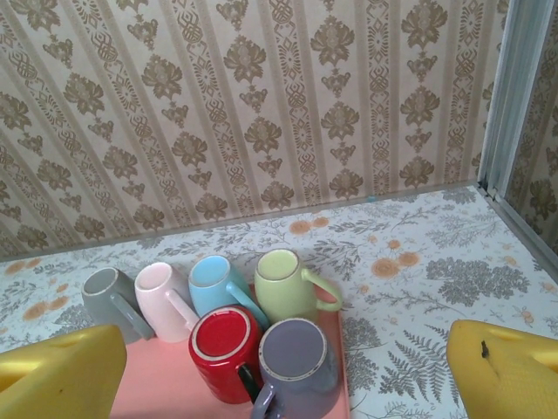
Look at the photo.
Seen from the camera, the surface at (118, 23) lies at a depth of 0.511 metres.
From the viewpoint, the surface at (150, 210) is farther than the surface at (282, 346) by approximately 0.358 metres.
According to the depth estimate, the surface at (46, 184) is 0.679 metres from the camera.
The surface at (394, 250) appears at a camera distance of 0.558 metres.
